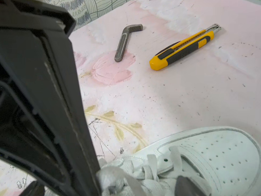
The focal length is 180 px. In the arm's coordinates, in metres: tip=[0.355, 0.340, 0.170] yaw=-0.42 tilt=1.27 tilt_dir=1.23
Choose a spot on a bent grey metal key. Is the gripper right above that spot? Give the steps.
Bent grey metal key: at (125, 40)
Where the gripper would land: (109, 188)
Gap right in the picture ≈ 0.003 m
Gap up in the picture ≈ 0.355 m
Picture right, in the arm's axes = (cos(yaw), sin(yaw)) = (cos(-0.42), sin(-0.42)) = (0.913, -0.408)
Picture up, in the arm's axes = (-sin(yaw), cos(yaw)) = (0.408, 0.913)
Move = gap right · picture right + gap up · picture up = 0.003 · (0.913, -0.408) + 0.355 · (0.408, 0.913) = (0.148, 0.323) m
New position = tip + move = (0.355, 0.340) + (0.148, 0.323) = (0.503, 0.663) m
Length of the move = √(0.148² + 0.323²) = 0.355 m
Lined up (within 0.02 m)? 0.355 ≥ 0.02, so no
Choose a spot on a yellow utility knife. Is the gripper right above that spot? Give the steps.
Yellow utility knife: at (183, 47)
Where the gripper would land: (109, 188)
Gap right in the picture ≈ 0.115 m
Gap up in the picture ≈ 0.264 m
Picture right, in the arm's axes = (cos(yaw), sin(yaw)) = (cos(-0.42), sin(-0.42)) = (0.913, -0.408)
Picture up, in the arm's axes = (-sin(yaw), cos(yaw)) = (0.408, 0.913)
Move = gap right · picture right + gap up · picture up = 0.115 · (0.913, -0.408) + 0.264 · (0.408, 0.913) = (0.213, 0.194) m
New position = tip + move = (0.355, 0.340) + (0.213, 0.194) = (0.568, 0.534) m
Length of the move = √(0.213² + 0.194²) = 0.288 m
Lined up (within 0.02 m)? 0.288 ≥ 0.02, so no
